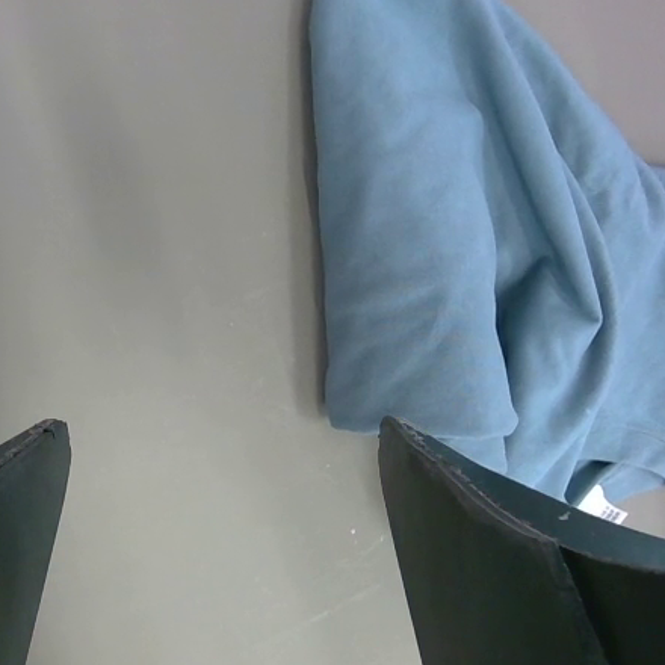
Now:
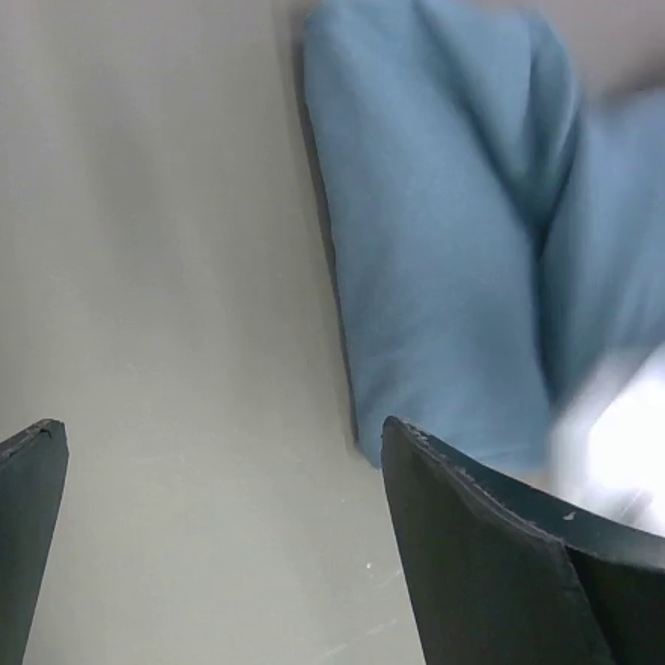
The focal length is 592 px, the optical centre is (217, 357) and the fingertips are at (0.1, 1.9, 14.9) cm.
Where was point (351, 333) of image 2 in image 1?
[331, 310]
